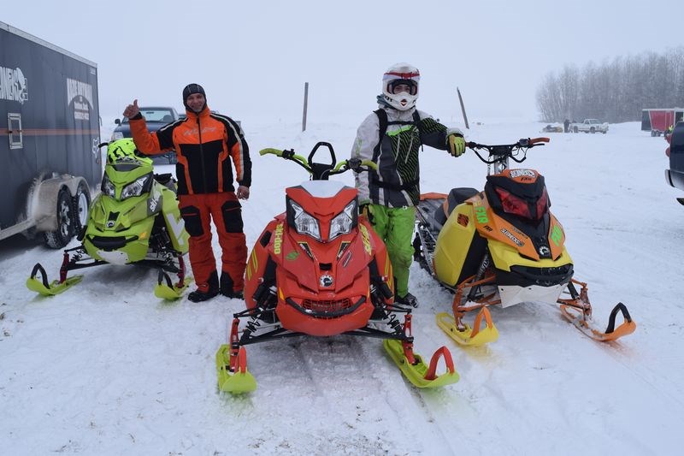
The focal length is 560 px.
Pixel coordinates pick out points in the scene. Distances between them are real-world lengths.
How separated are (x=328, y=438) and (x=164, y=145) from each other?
10.4 ft

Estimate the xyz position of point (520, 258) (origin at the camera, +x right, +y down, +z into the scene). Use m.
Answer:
(1.30, 0.22, 4.06)

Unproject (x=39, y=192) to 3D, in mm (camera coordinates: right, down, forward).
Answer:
(-3585, -426, 6617)

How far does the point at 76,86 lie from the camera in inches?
319

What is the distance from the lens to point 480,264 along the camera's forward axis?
4492 millimetres

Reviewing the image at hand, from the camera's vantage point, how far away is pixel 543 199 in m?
4.27

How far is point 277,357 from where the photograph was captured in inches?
154

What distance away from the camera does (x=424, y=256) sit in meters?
5.49

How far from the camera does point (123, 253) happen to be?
17.1 feet

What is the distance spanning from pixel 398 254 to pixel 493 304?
89 cm

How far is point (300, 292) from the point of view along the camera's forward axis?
3.37 m

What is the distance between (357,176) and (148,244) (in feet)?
7.28

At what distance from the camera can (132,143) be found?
19.2 feet

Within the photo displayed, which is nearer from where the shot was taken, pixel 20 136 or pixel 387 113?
pixel 387 113

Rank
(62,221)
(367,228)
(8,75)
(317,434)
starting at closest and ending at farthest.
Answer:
(317,434)
(367,228)
(8,75)
(62,221)

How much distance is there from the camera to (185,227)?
16.9ft

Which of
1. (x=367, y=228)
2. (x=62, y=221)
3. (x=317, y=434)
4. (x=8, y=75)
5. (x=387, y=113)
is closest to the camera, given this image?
(x=317, y=434)

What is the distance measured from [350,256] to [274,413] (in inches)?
41.3

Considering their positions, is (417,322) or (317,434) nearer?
(317,434)

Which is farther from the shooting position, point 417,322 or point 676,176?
point 676,176

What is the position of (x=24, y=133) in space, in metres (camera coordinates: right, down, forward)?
(-3.57, -1.06, 6.27)

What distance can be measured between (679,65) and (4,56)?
85979 mm

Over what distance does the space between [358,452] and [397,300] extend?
2.19m
